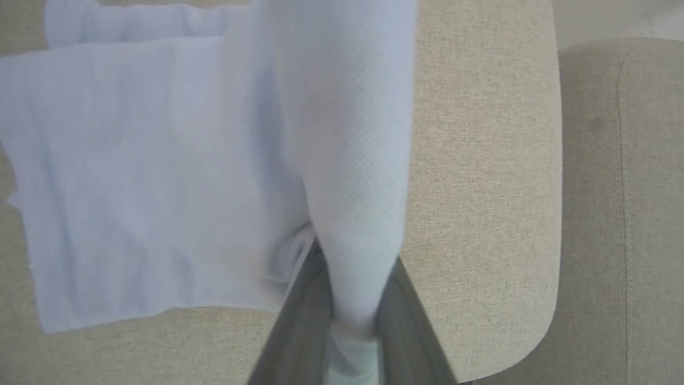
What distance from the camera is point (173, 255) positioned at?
0.160 m

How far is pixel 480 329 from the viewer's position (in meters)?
0.219

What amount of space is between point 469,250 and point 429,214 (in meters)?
0.048

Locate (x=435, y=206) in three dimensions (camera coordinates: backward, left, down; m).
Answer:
(-0.203, -0.072, 0.011)

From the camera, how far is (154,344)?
174mm

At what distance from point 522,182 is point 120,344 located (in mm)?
325

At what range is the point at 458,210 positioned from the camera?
8.21 inches

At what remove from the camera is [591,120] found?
10.38 inches

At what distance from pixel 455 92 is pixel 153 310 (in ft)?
0.862

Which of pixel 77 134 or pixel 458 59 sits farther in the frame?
pixel 458 59

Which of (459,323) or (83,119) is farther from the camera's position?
(459,323)

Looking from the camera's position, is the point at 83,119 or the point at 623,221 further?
the point at 623,221

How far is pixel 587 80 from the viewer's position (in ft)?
0.868

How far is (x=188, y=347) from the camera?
0.580 ft

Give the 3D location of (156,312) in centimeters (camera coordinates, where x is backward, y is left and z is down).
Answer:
(-16.6, 11.9, 7.8)

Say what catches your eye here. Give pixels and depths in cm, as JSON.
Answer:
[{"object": "light-blue garment", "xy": [133, 160], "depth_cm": 15.9}]

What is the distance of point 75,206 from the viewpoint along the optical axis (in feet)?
0.501

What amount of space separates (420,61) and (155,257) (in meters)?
0.226
